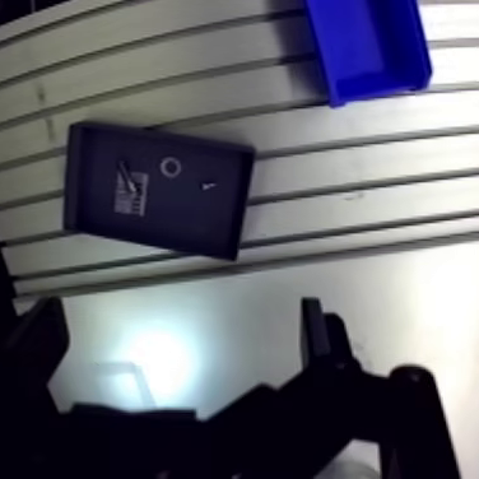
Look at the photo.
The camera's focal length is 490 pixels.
Along the camera's viewing axis, the blue bin is 0.472 meters out.
The real-world width of the black tray is close to 0.130 meters.
